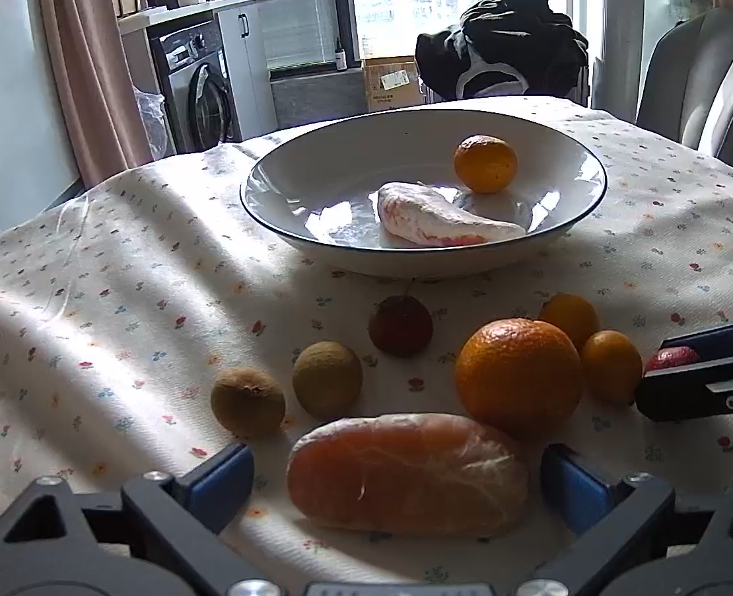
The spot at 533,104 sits 49.1 cm from the camera.
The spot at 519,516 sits 13.5 cm from the camera.
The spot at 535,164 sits 30.3 cm from the camera.
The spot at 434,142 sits 34.4 cm from the camera.
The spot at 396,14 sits 247.6 cm from the camera.
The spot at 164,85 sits 143.4 cm from the camera.
